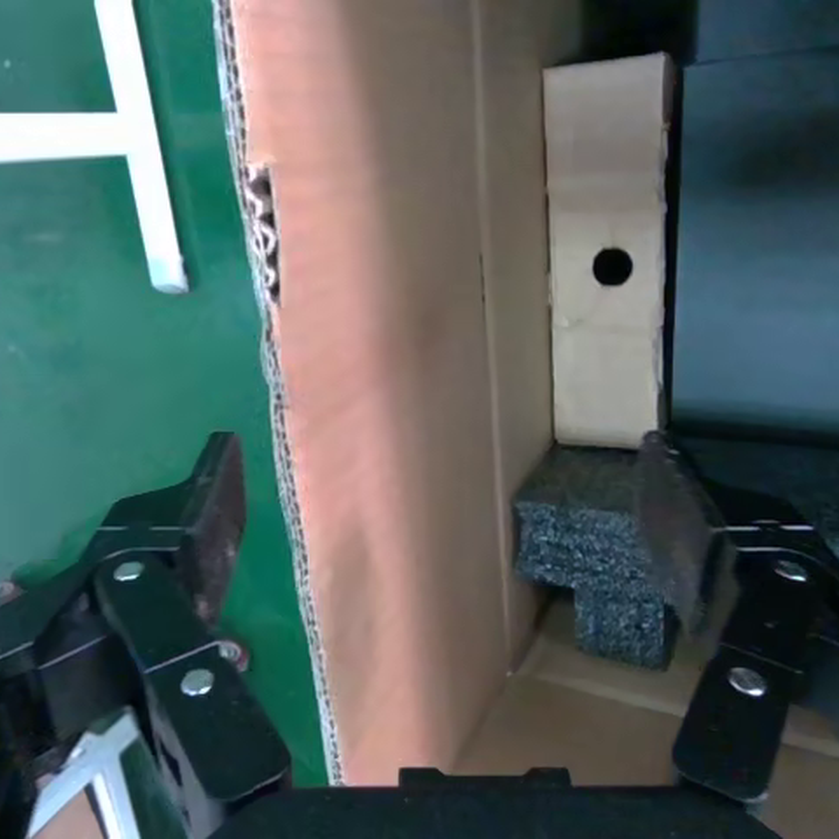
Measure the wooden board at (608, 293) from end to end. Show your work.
True span ~ 17.6 cm
Endpoints: (608, 62), (608, 444)
Span in the image = 444 - 62 = 382 px
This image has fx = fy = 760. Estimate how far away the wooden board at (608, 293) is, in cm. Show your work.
Distance from the camera = focal length * true span / span in the image = 760 * 17.6 / 382 = 35.0 cm
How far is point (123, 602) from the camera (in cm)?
10.7
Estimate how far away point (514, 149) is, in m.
0.313
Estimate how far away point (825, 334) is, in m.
0.332
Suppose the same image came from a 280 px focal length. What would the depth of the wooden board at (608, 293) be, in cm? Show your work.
Distance from the camera = focal length * true span / span in the image = 280 * 17.6 / 382 = 12.9 cm
